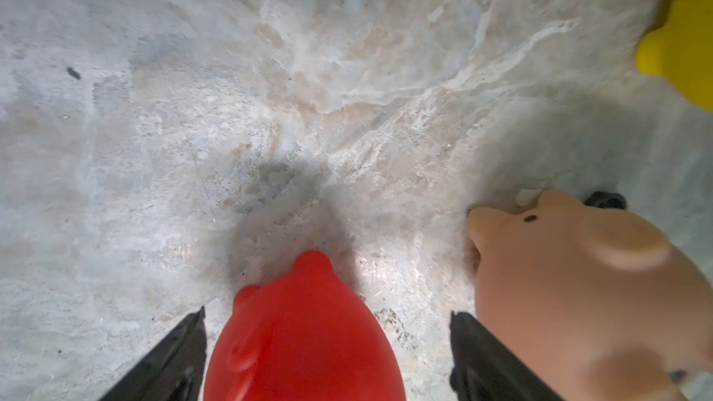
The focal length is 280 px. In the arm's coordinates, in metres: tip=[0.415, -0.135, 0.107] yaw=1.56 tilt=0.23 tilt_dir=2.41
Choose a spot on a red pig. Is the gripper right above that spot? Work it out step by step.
Red pig: at (304, 341)
Spot straight below the gripper: (304, 202)
Gap right in the image ~ -0.007 m
Gap up in the image ~ -0.036 m
Image right, in the arm's axes = (cos(yaw), sin(yaw)) = (cos(1.56), sin(1.56)) = (0.011, 1.000)
Image up, in the arm's axes = (-sin(yaw), cos(yaw)) = (-1.000, 0.011)
Move = gap right * image right + gap up * image up = -0.007 * (0.011, 1.000) + (-0.036) * (-1.000, 0.011) = (0.036, -0.007) m
Goal = tip + move = (0.415, -0.135) + (0.036, -0.007) = (0.451, -0.142) m
Length of the move = sqrt(0.036**2 + (-0.007)**2) = 0.037 m
Lined up (within 0.02 m)? 0.037 >= 0.02, so no
